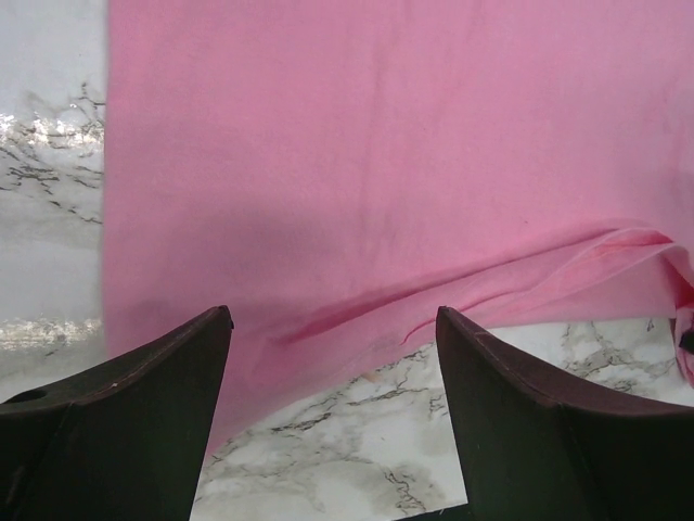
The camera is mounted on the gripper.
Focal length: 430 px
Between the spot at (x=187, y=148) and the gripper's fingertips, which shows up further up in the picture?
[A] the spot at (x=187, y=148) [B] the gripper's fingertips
[A]
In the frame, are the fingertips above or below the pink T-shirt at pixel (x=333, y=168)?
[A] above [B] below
[B]
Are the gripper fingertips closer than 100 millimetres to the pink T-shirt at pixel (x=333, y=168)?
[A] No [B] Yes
[B]
